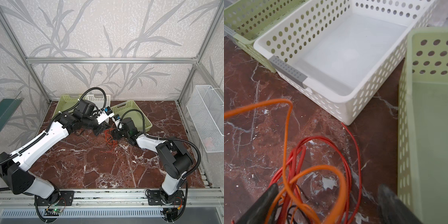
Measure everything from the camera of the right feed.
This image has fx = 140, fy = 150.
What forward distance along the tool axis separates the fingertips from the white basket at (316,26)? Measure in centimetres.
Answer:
30.4 centimetres
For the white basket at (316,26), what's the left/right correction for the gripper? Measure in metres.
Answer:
0.020 metres to the left
